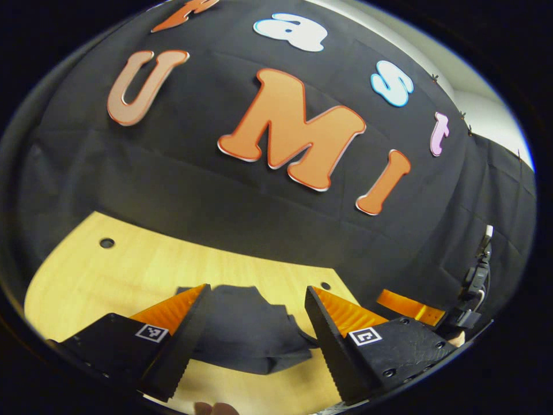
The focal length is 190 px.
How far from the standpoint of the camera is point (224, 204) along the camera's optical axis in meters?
0.59

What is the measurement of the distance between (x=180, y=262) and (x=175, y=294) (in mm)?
159

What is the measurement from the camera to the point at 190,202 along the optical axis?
560 millimetres

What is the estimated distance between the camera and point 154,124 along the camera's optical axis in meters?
0.40

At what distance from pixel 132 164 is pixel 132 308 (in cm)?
49.5

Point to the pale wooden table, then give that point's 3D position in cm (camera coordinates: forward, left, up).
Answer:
(122, 276), at (36.9, 45.1, -23.5)

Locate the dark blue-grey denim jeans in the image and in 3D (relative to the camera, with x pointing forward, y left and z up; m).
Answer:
[249,337], at (0.364, 0.061, -0.384)

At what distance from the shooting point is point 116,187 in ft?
1.56

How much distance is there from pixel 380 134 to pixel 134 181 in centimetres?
87.6

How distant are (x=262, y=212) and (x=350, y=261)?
58.6 cm

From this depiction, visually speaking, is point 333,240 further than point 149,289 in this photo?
Yes

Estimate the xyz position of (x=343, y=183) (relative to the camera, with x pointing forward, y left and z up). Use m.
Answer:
(0.621, -0.237, 0.099)

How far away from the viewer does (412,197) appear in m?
0.74

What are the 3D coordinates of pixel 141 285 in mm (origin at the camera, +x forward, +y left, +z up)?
(387, 391, -259)

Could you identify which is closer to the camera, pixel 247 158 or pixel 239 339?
pixel 239 339

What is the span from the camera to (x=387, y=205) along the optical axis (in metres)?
0.72

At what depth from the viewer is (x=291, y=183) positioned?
0.59 metres

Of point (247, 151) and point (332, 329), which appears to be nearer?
point (332, 329)

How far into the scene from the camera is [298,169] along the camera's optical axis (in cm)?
55.6
